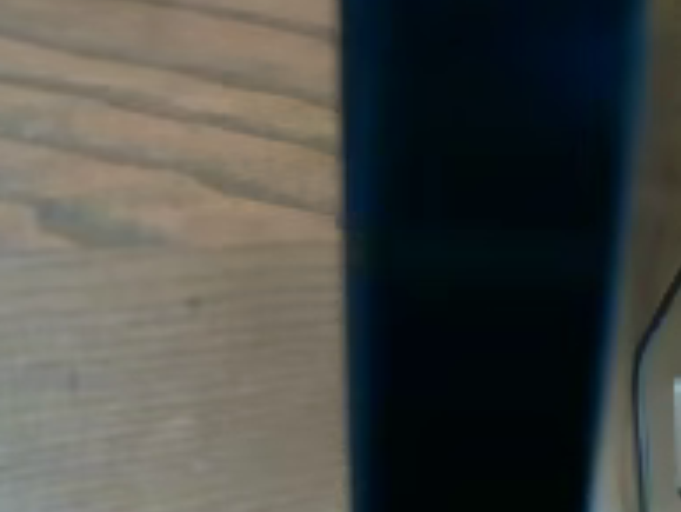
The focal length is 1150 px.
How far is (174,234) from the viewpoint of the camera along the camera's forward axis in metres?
0.314

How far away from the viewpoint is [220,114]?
1.023 feet

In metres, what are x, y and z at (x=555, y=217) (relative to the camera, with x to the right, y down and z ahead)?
(0.009, -0.002, 0.048)

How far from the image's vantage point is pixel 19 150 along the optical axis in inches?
11.04

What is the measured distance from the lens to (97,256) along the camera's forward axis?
0.991 feet

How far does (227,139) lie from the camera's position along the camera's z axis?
31.6cm

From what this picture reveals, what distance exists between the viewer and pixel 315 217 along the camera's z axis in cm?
34.3

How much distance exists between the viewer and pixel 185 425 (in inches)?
13.23

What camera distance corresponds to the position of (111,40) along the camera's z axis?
0.939ft

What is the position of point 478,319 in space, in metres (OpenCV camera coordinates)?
(0.006, 0.003, 0.050)

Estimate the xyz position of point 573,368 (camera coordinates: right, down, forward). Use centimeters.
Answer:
(1.1, 0.5, 5.1)

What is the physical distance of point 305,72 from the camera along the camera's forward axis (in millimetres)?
325
